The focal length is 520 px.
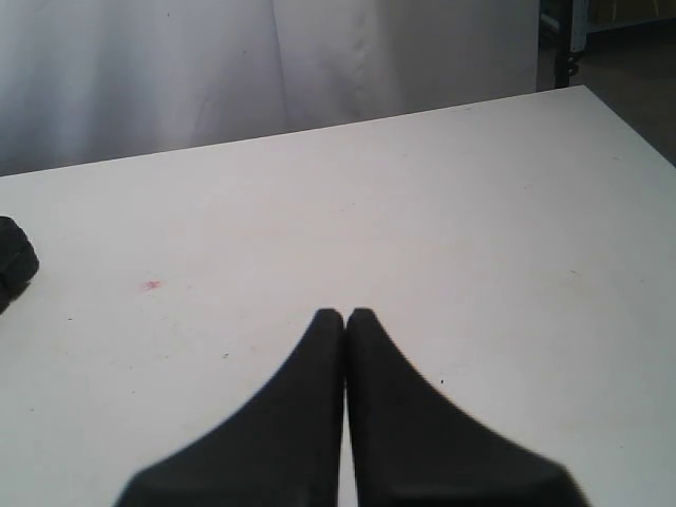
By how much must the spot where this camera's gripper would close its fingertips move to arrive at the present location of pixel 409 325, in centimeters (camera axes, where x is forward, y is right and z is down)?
(25.6, 5.1, 3.5)

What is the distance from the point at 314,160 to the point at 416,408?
22.49 inches

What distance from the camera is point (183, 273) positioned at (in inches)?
18.79

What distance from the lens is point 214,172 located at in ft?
2.119

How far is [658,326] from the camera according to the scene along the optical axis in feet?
1.121

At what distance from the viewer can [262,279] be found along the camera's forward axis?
17.71 inches

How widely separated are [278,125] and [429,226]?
0.523m

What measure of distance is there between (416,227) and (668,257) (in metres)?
0.195

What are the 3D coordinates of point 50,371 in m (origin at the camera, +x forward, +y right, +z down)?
(0.397, -0.217, 0.106)

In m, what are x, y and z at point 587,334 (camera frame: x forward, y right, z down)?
(0.346, 0.165, 0.068)

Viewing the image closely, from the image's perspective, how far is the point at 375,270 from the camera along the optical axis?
43.5 centimetres

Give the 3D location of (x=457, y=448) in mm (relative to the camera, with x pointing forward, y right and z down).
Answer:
(62, 14, 26)

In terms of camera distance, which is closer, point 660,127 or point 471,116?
point 471,116

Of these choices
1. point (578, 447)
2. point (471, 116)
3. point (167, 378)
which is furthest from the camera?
point (471, 116)

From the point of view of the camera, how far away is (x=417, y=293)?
0.405 m

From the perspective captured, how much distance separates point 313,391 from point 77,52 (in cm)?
92.8

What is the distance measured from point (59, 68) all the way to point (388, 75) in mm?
543

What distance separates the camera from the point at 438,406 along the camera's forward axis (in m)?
0.076

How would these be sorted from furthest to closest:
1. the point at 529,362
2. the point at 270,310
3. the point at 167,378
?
the point at 270,310, the point at 167,378, the point at 529,362

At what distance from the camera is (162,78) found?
2.883 ft

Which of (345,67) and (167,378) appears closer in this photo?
(167,378)

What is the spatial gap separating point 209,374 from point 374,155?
34.2 cm

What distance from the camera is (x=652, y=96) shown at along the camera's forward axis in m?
2.722

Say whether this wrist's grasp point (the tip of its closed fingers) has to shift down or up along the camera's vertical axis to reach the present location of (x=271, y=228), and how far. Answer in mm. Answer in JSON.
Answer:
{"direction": "up", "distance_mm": 36}

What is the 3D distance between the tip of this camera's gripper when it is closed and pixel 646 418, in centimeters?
25.0

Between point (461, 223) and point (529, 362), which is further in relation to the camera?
point (461, 223)

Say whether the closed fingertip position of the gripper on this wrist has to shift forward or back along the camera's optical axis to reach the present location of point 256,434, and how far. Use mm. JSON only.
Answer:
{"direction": "back", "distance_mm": 53}
